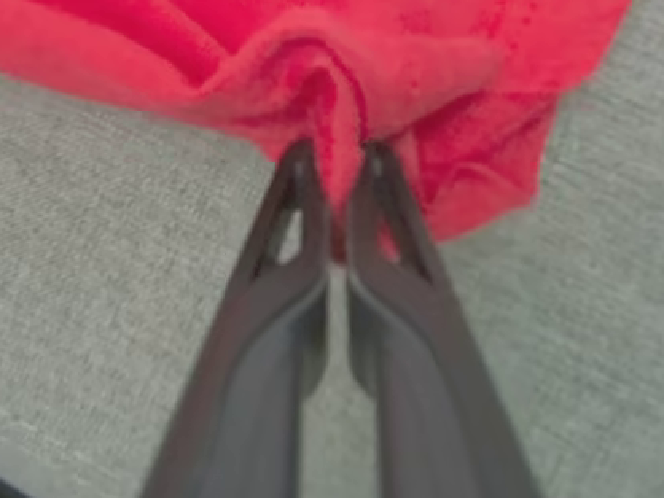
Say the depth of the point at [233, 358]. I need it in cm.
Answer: About 7.5 cm
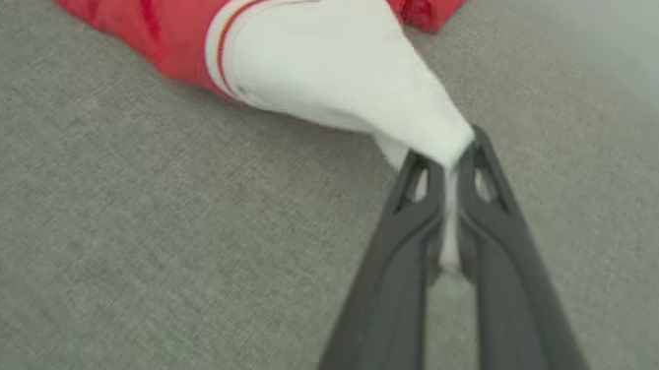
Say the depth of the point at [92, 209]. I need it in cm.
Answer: About 20.4 cm
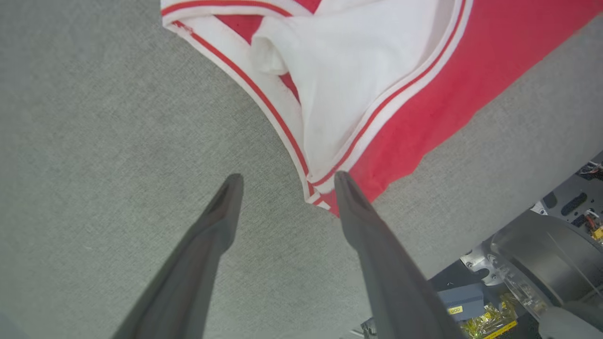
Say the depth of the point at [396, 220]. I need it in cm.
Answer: About 18.8 cm
